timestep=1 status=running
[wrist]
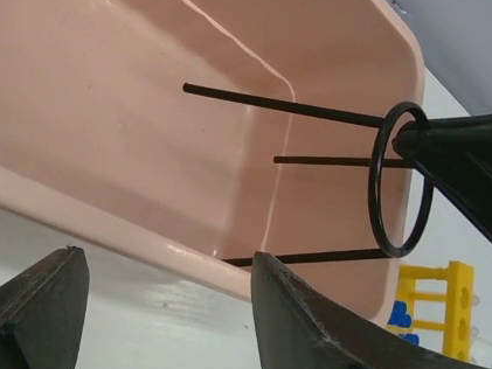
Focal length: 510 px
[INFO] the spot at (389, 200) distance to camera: 13.6 inches
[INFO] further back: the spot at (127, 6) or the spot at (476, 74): the spot at (476, 74)
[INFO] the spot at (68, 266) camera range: 4.8 inches
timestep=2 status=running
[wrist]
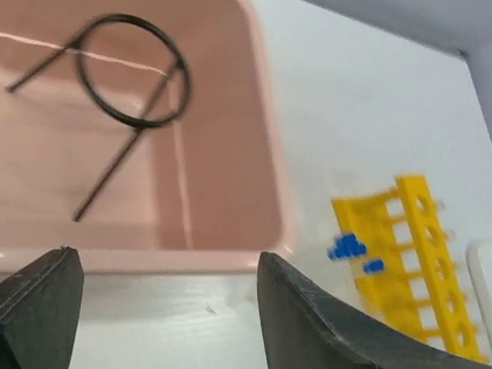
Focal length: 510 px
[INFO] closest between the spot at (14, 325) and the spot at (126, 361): the spot at (14, 325)
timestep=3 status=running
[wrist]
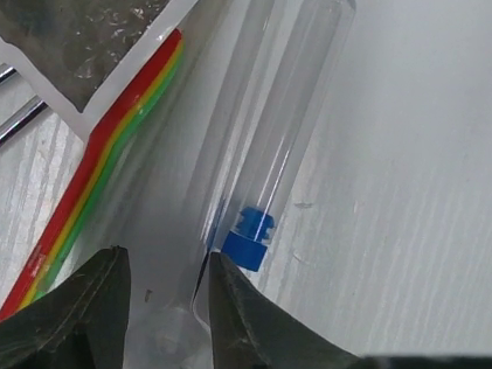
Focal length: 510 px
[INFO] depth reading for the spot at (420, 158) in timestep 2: 29.0 inches
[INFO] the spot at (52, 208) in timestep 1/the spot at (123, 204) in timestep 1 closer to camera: the spot at (52, 208) in timestep 1
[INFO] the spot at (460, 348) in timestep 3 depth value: 7.0 inches
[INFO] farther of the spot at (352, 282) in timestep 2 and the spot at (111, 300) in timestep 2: the spot at (352, 282) in timestep 2
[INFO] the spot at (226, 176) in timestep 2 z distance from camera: 14.9 inches
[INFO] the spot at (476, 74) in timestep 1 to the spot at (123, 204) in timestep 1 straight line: 24.6 inches
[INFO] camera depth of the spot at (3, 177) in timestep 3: 5.6 inches
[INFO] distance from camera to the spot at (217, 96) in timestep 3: 6.0 inches
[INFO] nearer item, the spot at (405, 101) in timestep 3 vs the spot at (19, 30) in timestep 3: the spot at (19, 30) in timestep 3
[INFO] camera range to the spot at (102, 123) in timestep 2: 17.2 inches
